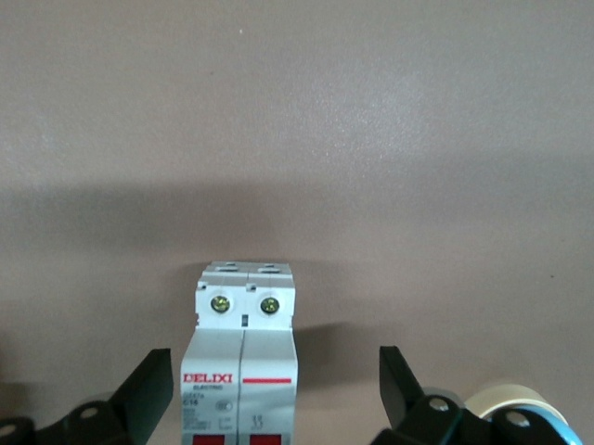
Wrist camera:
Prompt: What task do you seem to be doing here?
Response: I seem to be lining up my open gripper to pick up the item lying between my fingers.

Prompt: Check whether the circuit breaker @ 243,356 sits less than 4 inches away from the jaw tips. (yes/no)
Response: Yes

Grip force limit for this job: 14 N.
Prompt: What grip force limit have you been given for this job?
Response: The grip force limit for this job is 14 N.

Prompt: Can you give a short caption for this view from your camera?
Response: A white DELIXI circuit breaker on a plain surface between two black gripper fingers.

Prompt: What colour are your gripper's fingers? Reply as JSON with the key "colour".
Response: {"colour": "black"}

